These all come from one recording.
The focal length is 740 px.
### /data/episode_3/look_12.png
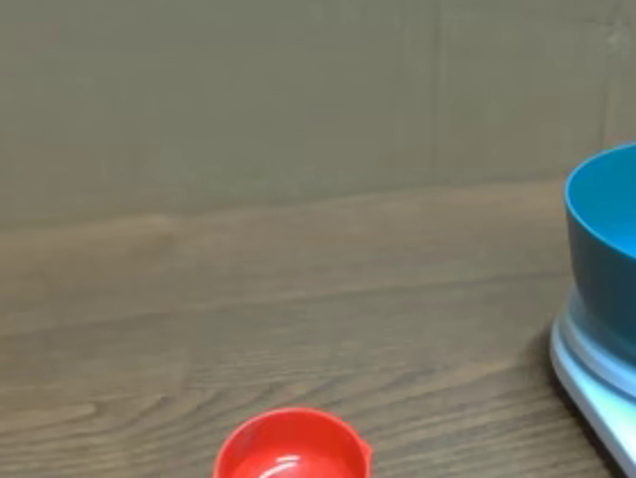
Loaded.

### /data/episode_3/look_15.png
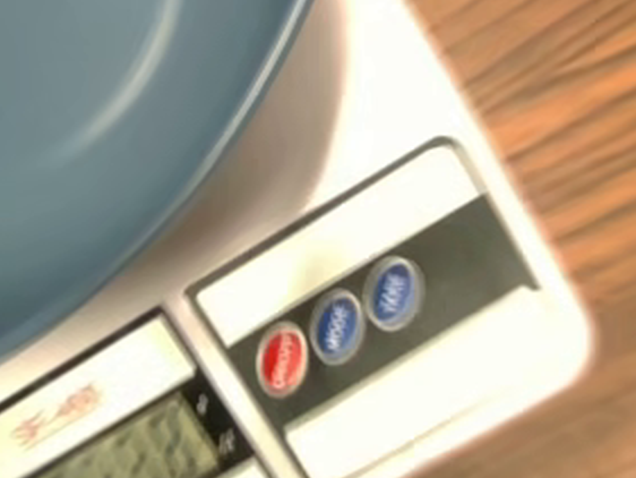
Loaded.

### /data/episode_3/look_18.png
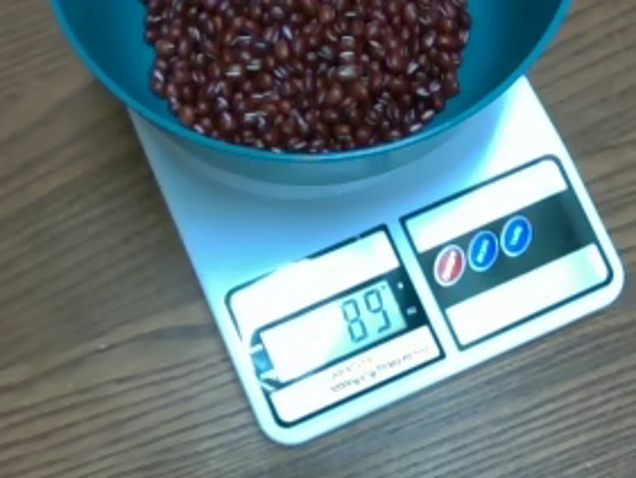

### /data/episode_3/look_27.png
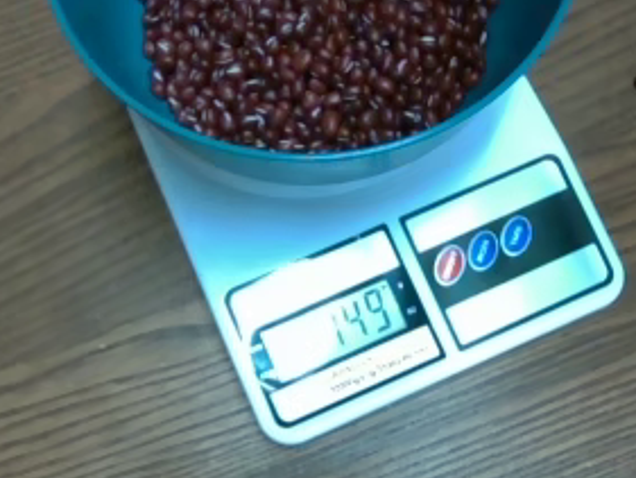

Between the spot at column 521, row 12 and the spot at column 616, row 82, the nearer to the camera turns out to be the spot at column 521, row 12.
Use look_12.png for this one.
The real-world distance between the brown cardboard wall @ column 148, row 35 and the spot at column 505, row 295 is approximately 32.2 cm.
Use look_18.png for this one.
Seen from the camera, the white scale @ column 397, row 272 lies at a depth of 28.1 cm.
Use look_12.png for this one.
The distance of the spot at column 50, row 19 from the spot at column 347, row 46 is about 22.1 cm.
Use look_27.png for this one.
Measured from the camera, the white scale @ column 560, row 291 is 28.3 cm away.
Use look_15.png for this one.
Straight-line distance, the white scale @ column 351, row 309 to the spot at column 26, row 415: 7.8 cm.
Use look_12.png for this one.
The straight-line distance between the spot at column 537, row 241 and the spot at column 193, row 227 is 26.1 cm.
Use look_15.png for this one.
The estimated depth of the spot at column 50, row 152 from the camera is 14.6 cm.
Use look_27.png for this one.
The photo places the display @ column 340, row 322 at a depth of 27.8 cm.
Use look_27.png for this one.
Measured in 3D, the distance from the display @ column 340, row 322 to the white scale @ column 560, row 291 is 8.5 cm.
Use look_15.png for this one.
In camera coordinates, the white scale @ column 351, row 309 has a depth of 16.2 cm.
